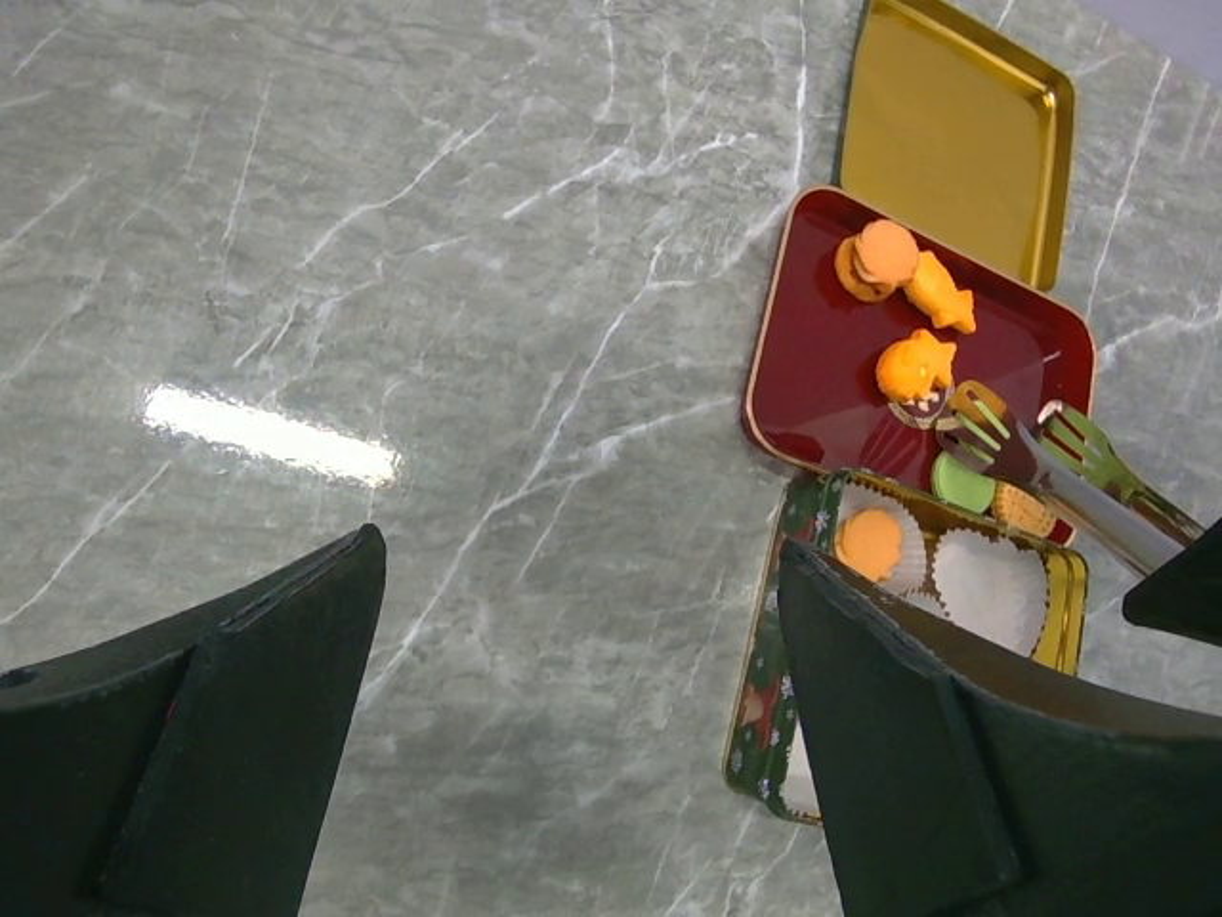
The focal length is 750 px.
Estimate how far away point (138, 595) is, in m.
0.309
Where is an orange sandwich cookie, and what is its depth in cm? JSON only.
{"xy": [879, 258], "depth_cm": 42.8}
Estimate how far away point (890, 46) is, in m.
0.488
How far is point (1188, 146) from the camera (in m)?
0.581
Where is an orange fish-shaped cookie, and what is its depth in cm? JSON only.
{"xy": [940, 291], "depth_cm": 44.8}
